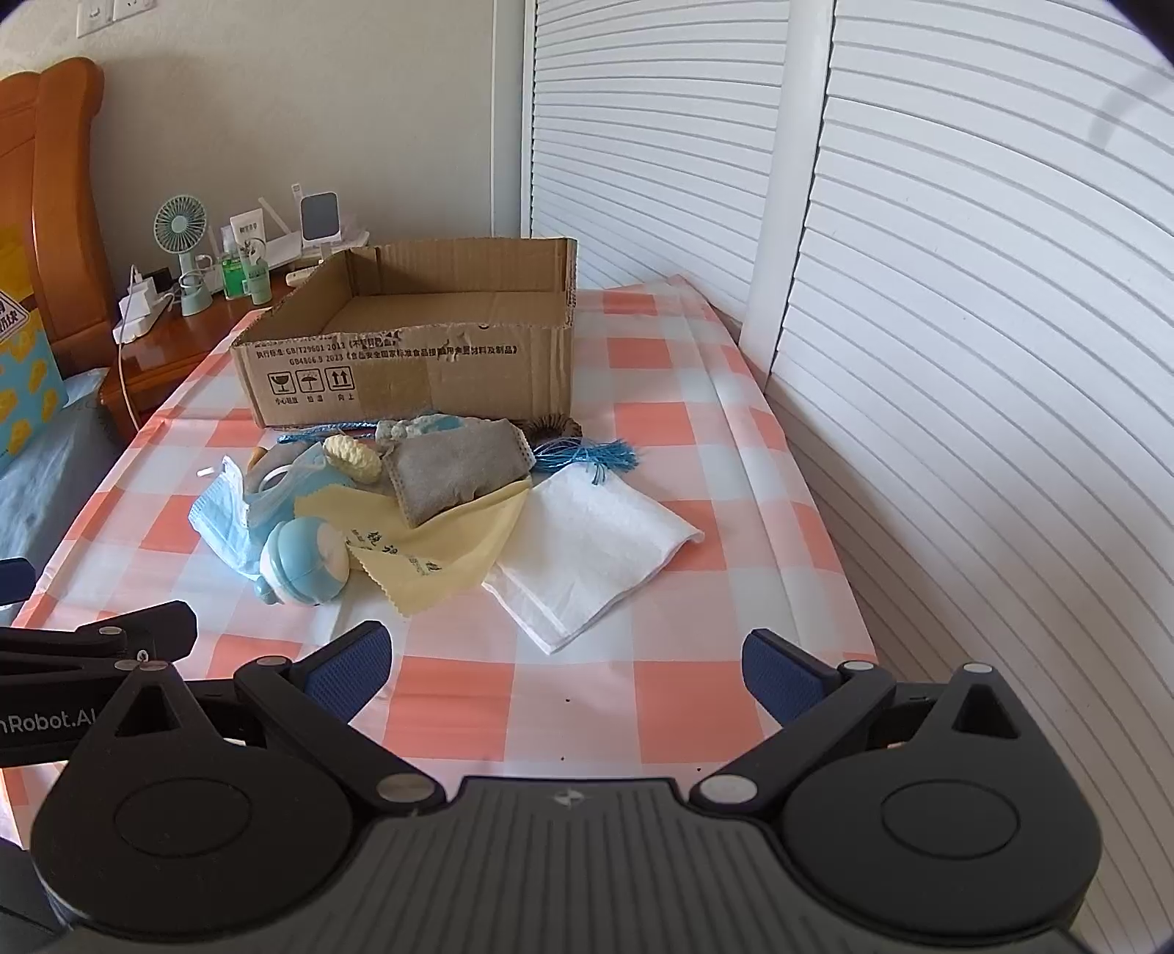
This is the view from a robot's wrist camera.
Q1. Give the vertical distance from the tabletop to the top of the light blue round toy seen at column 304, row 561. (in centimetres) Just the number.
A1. 4.4

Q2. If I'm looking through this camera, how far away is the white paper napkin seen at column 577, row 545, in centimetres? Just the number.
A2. 29.2

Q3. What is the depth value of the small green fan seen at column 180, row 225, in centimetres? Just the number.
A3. 63.5

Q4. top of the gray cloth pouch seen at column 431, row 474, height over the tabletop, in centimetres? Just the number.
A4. 2.2

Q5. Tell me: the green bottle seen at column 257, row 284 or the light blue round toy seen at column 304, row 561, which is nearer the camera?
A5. light blue round toy

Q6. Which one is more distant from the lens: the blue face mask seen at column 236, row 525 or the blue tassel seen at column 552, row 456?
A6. blue tassel

